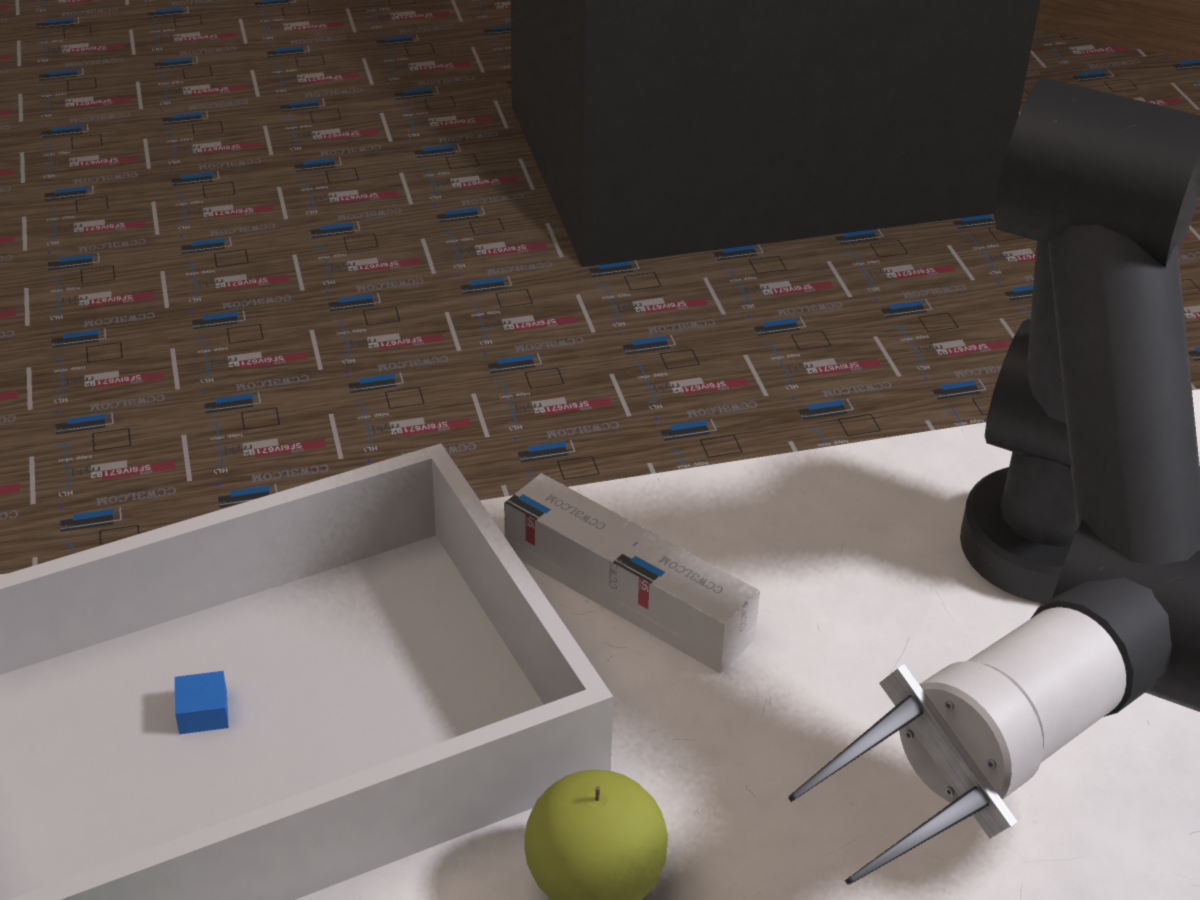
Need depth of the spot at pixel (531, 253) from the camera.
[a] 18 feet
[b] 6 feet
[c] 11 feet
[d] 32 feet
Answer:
[c] 11 feet
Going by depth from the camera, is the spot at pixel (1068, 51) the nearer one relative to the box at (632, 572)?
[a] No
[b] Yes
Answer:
[a] No
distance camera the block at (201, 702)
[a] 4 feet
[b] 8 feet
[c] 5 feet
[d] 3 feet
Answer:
[a] 4 feet
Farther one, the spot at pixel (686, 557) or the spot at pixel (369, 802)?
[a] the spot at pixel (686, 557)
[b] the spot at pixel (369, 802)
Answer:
[a] the spot at pixel (686, 557)
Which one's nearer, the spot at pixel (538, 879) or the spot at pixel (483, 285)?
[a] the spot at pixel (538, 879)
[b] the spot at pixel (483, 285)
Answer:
[a] the spot at pixel (538, 879)
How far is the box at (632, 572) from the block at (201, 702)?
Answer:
1 foot
